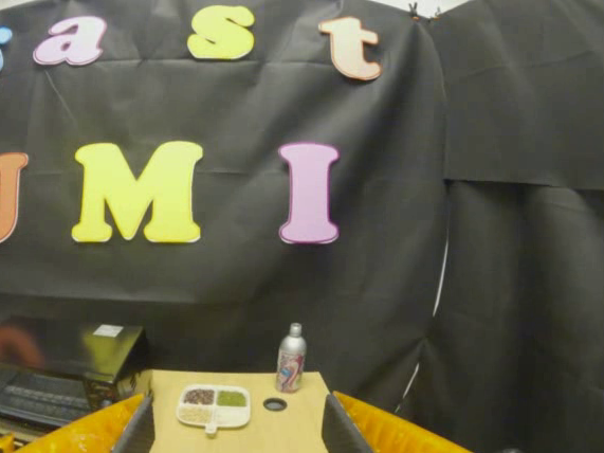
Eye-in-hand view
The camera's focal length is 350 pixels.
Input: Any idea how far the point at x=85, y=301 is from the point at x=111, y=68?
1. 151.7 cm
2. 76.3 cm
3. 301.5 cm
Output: 2.
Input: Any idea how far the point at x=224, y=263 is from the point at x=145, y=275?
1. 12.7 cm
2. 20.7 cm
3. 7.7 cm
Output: 2.
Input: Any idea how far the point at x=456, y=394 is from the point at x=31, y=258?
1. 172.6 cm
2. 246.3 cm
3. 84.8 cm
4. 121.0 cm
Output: 4.
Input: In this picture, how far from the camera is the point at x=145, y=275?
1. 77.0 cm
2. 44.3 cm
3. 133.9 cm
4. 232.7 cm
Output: 1.
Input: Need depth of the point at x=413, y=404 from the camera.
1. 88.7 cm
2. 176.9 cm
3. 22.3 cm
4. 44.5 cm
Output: 1.
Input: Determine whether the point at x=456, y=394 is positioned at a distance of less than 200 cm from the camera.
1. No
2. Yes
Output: 2.
